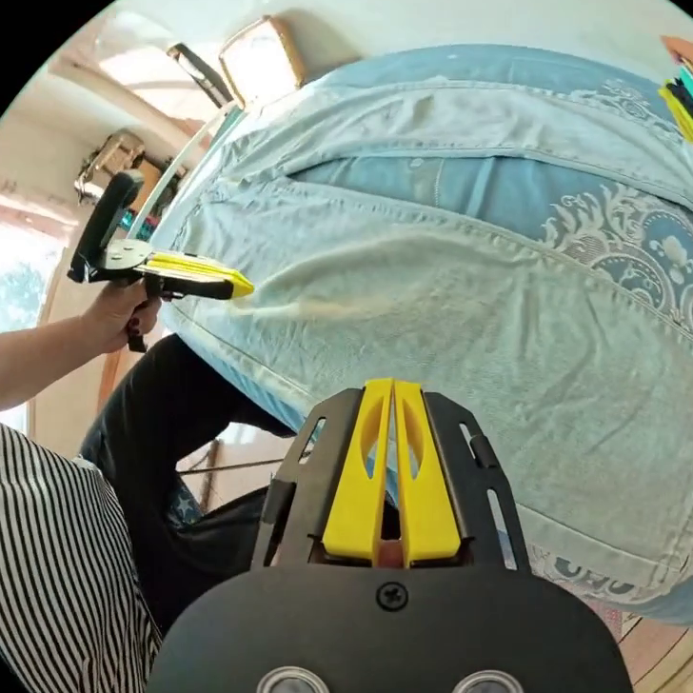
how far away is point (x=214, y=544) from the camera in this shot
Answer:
0.309 metres
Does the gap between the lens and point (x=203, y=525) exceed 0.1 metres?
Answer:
Yep
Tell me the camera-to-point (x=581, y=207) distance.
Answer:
0.231 metres
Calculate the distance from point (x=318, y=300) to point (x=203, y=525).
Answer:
0.388 metres
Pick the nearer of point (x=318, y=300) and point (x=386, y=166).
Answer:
Point (x=318, y=300)
